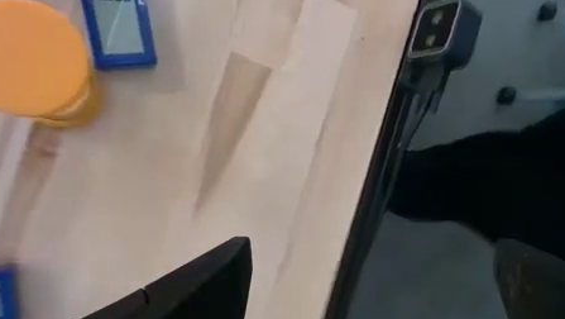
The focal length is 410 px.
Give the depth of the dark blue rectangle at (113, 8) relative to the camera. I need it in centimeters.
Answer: Estimated at 26 centimeters.
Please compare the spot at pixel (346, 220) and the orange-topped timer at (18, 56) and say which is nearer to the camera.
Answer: The orange-topped timer at (18, 56) is in front.
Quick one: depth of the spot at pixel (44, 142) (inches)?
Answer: Its depth is about 10 inches.
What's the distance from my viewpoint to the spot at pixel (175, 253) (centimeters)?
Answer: Around 29 centimeters.
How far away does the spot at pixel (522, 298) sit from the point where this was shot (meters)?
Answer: 0.08 meters or so.
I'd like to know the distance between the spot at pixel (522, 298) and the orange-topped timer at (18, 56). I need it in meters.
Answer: I'd say 0.19 meters.
